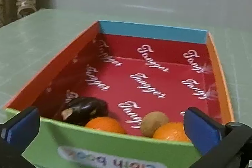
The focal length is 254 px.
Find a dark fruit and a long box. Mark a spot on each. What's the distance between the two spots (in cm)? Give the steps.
Dark fruit: at (82, 110), depth: about 21.7 cm
Long box: at (109, 151), depth: about 15.6 cm
Difference in the image plane: about 2.7 cm
Depth difference = 21.7 - 15.6 = 6.1 cm
Total distance = sqrt(difference in the image plane^2 + depth difference^2) = sqrt(2.7^2 + 6.1^2) = 6.7 cm
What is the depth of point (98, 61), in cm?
37.4
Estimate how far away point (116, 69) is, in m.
0.354
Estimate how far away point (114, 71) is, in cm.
34.9
